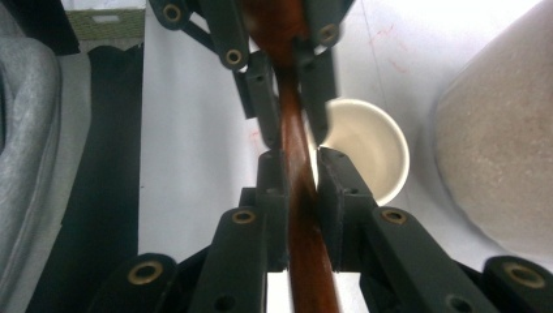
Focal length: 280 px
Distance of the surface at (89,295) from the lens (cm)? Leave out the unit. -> 23.4
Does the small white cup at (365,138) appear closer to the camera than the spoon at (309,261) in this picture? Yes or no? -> No
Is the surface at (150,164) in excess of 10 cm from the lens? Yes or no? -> Yes
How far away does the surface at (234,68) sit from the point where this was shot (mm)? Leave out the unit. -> 99
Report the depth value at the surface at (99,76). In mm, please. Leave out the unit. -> 312
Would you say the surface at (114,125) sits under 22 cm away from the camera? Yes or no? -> No
